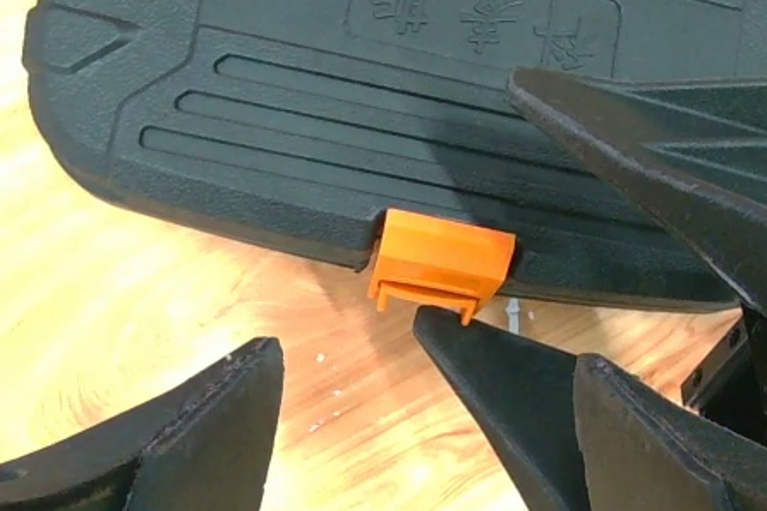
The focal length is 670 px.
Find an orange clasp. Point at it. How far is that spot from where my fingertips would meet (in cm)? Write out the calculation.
Where the fingertips would meet: at (425, 363), depth ~ 14.9 cm
Orange clasp: at (441, 261), depth ~ 19.2 cm
Forward = object depth - fingertip depth = 19.2 - 14.9 = 4.3 cm
Right of the fingertips ~ 0.4 cm
Down from the fingertips ~ -2.4 cm
Distance = sqrt(forward**2 + right**2 + down**2) = sqrt(4.3**2 + 0.4**2 + (-2.4)**2) = 4.9 cm
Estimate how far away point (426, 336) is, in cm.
21.0
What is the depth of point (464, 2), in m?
0.192
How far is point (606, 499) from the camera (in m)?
0.121
